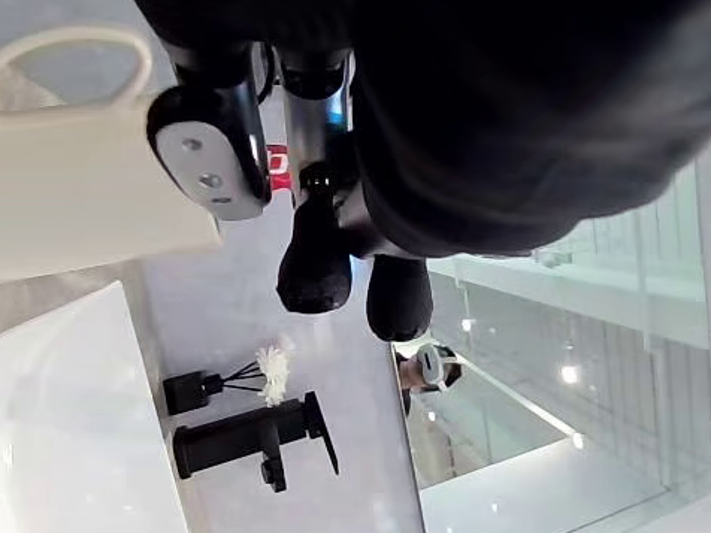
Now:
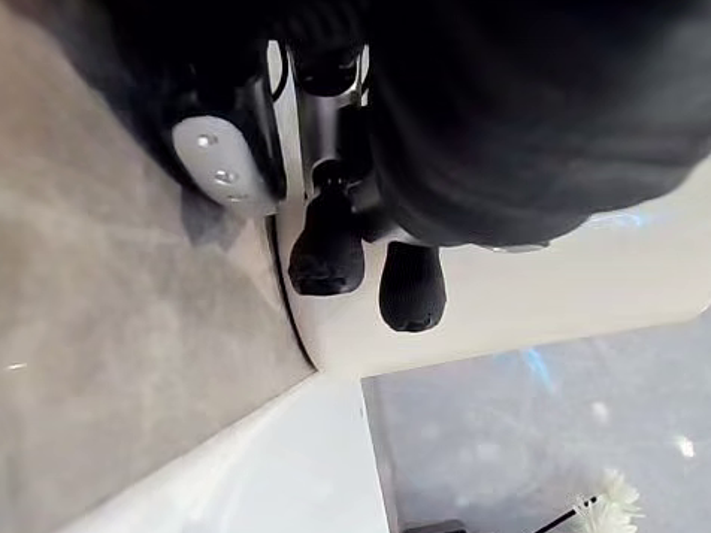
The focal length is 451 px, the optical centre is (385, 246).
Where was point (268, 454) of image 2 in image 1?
[64, 338]
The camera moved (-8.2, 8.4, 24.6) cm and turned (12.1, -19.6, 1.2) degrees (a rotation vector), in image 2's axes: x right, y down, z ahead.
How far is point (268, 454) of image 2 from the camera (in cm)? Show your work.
In image 1: (64, 338)
Lens distortion: small
Corrected for the turn = (64, 338) rotated by (-12.1, 19.6, -1.2) degrees = (248, 425)
Disparity in y = 425 - 454 = -29 px
Pixels from centre = 425 - 246 = 179 px
Depth = (focal length * move down - pixels from centre * move ahead) / disparity = (451 * 8.4 - 179 * 24.6) / (-29) = (3788.4 - 4403.4) / (-29) = -615 / (-29) = 21.2 cm
